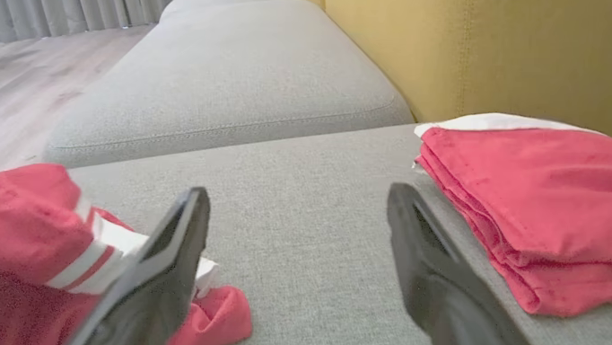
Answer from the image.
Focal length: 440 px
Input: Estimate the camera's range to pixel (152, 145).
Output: 61 centimetres.
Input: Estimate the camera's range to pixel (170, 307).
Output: 8 centimetres.
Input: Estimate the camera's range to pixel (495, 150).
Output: 32 centimetres.
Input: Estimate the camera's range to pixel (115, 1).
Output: 338 centimetres.
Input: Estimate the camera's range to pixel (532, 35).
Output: 55 centimetres.
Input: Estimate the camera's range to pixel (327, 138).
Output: 46 centimetres.
